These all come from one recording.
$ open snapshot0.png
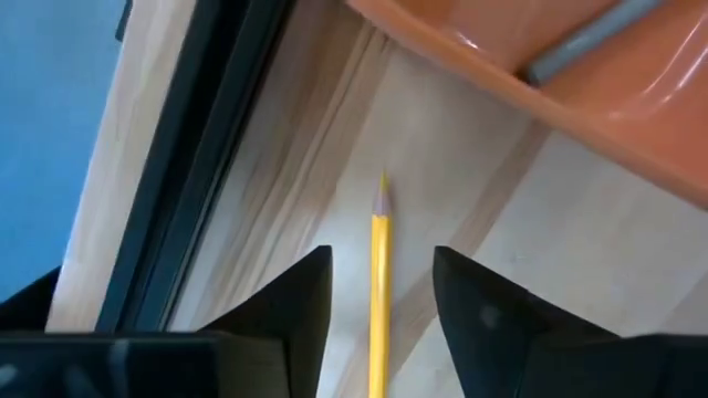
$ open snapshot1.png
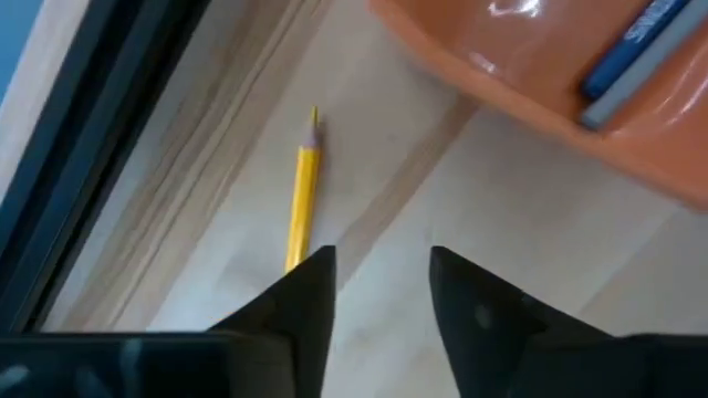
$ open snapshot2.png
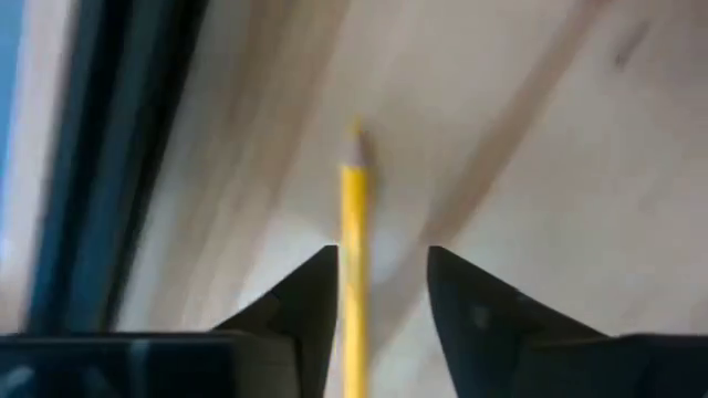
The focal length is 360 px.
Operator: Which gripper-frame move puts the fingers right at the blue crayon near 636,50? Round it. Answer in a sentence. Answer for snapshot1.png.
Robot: That's 8 cm right, 6 cm up and 3 cm forward.
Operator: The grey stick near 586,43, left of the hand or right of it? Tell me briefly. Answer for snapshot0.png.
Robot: Hmm, right.
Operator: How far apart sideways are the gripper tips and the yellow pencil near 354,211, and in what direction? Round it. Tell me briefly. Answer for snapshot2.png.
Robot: For the yellow pencil near 354,211: 1 cm left.
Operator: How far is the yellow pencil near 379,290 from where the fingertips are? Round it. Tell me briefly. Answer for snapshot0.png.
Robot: Close to 3 cm.
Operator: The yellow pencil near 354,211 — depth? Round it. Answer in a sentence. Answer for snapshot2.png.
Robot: That's 11 cm.
